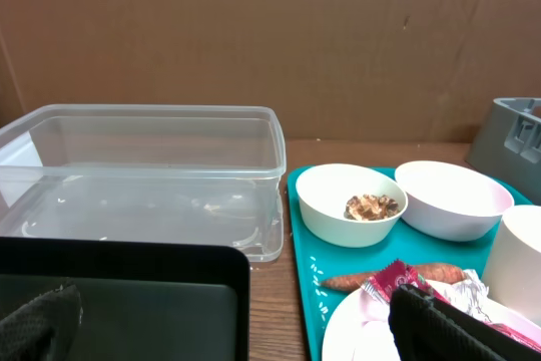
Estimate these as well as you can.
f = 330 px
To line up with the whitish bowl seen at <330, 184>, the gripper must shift right.
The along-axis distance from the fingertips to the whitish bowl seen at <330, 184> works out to 29.4cm.
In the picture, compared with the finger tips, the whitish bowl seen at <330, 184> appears higher.
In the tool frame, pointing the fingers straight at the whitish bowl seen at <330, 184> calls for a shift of 11.5cm to the right and 10.9cm down.
